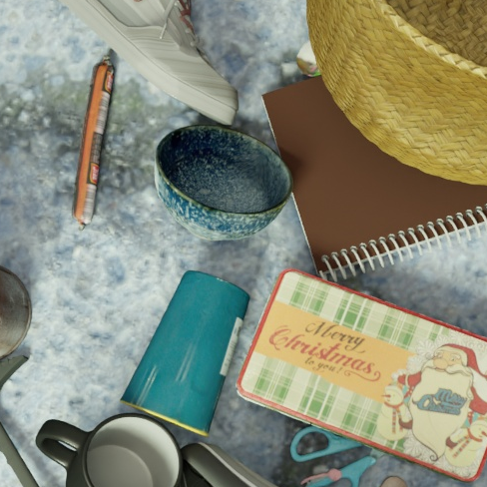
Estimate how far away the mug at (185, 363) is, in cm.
74.9
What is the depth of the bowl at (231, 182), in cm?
75.2
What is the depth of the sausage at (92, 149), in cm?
79.5
